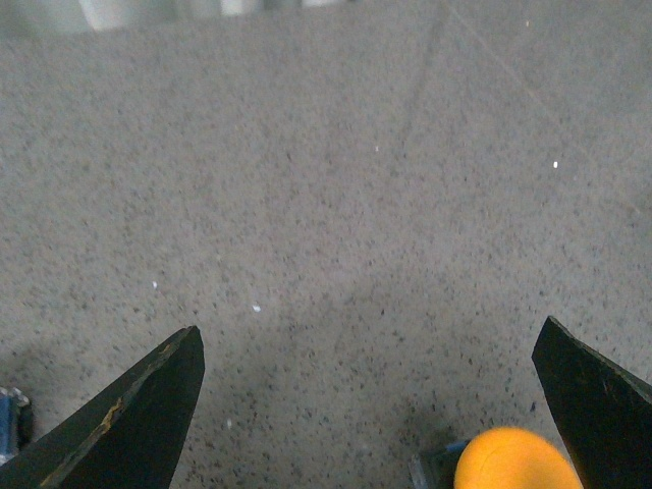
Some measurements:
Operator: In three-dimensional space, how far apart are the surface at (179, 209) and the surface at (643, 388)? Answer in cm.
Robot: roughly 23.9 centimeters
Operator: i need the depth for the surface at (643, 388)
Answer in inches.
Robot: roughly 3.0 inches
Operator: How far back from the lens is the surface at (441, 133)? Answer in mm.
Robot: roughly 313 millimeters
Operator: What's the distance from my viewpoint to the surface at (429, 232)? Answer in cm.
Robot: roughly 25.7 centimeters
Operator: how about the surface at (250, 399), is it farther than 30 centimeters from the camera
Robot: no
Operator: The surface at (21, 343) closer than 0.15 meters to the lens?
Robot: no
